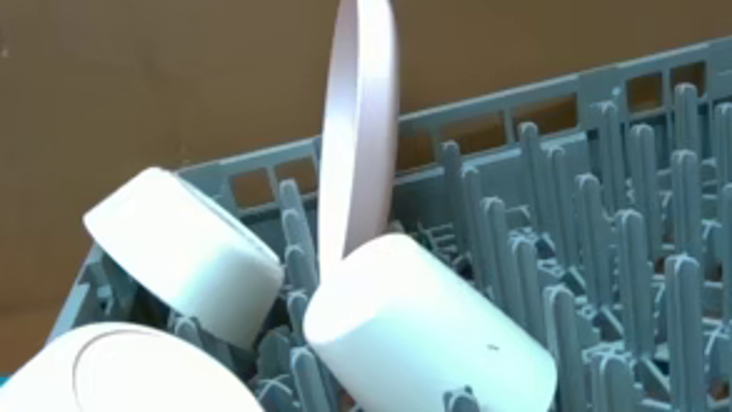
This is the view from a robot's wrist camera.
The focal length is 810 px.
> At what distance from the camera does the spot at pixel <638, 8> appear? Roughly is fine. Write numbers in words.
fifty-seven centimetres
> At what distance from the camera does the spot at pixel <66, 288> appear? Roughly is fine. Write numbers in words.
sixty-five centimetres
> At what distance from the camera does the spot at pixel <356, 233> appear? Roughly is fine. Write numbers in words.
thirty-eight centimetres
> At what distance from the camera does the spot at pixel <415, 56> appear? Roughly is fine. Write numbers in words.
fifty-eight centimetres
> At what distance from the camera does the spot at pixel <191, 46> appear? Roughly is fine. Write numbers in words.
fifty-eight centimetres
